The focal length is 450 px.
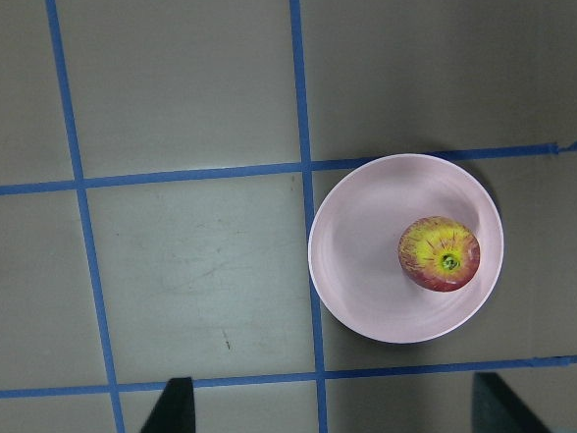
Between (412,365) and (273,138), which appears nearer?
(273,138)

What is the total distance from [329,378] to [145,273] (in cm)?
24.0

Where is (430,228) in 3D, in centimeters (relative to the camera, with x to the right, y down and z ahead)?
(13.3, 1.1, 42.2)

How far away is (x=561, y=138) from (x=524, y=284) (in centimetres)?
15.9

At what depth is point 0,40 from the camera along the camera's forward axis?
1.512 ft

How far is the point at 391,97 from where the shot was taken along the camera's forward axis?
46.0 centimetres

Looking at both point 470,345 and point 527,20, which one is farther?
point 470,345

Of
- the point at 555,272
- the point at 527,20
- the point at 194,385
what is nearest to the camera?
the point at 527,20

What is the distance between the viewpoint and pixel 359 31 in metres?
0.450

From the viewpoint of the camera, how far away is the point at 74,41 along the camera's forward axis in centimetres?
46.0

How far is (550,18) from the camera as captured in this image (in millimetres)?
441

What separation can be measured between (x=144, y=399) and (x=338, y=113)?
0.394 metres

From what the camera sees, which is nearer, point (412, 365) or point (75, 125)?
point (75, 125)

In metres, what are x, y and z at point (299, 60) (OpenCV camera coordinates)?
(0.011, -0.157, 0.457)

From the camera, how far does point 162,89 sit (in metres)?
0.466

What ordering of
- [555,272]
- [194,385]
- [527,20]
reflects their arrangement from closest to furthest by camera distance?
[527,20] < [555,272] < [194,385]

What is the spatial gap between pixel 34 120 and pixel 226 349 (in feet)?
1.046

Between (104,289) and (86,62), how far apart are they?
0.791ft

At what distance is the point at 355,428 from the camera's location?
532mm

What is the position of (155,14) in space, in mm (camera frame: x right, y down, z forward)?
(-131, -200, 452)

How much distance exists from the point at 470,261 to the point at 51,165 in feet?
1.425

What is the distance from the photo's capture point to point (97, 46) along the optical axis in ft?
1.508

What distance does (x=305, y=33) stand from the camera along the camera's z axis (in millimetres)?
452
